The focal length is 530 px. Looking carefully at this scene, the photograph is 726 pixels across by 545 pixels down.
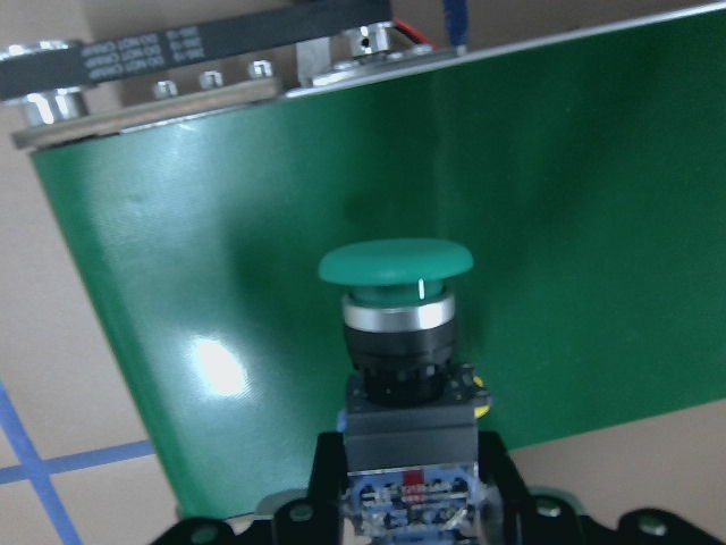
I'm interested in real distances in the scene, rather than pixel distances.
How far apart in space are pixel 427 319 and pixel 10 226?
0.197m

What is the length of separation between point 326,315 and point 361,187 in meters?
0.045

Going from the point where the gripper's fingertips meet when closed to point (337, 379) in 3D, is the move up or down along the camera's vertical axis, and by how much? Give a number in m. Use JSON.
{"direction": "up", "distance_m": 0.020}

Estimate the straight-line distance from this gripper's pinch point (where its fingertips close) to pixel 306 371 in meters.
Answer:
0.048

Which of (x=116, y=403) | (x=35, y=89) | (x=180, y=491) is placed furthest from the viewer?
(x=116, y=403)

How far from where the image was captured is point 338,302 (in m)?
0.178

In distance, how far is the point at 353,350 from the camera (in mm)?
138

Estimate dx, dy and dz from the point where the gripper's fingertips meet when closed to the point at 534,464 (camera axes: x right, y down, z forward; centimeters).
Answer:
(8.8, 5.6, 15.4)

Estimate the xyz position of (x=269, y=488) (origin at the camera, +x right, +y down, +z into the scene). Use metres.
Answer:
(-0.037, 0.082, 0.202)

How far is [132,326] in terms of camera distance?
173mm

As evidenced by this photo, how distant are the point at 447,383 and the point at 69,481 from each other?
9.43 inches

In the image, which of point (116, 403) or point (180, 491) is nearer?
point (180, 491)

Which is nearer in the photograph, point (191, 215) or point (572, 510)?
point (572, 510)

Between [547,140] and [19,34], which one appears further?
[19,34]

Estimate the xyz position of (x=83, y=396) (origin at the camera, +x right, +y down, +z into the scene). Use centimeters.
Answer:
(-14.1, 6.1, 26.1)

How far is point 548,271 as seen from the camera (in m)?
0.183

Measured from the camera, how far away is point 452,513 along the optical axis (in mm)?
140

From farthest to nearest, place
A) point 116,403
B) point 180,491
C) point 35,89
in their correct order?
1. point 116,403
2. point 180,491
3. point 35,89

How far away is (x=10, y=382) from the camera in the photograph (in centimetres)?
25.4

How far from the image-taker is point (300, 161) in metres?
0.159

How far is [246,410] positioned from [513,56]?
146 mm

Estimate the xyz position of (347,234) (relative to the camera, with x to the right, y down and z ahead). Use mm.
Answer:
(-6, -13, 170)

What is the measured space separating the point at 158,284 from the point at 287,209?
0.048 m

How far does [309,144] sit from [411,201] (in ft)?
0.120

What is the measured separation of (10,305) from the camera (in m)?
0.240

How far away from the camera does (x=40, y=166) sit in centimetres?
15.2

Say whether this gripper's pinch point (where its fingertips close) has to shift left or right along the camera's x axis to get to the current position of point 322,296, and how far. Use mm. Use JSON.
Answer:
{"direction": "left", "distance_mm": 27}
